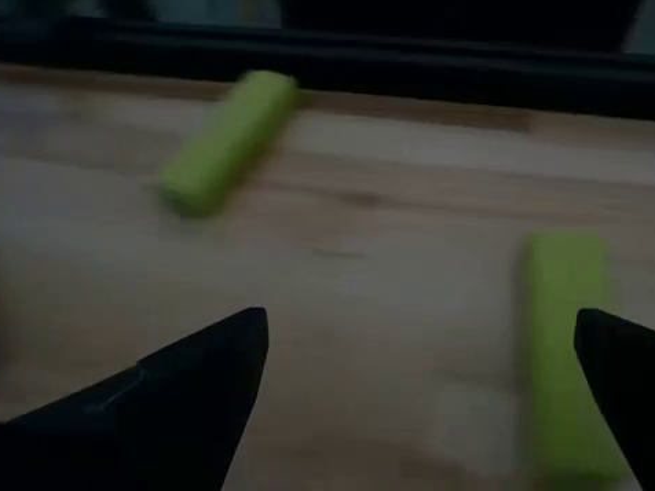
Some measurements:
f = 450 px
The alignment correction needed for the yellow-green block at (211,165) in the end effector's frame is 8 cm to the left and 2 cm up.
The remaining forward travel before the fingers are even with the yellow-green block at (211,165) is 8 cm.
